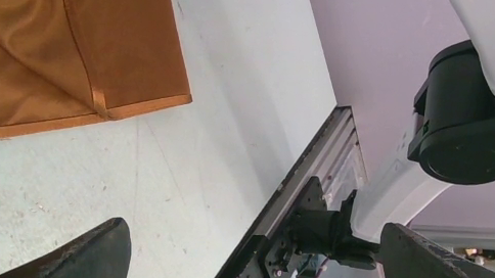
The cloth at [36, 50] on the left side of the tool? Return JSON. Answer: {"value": true}
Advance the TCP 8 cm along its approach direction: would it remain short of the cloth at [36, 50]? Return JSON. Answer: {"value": true}
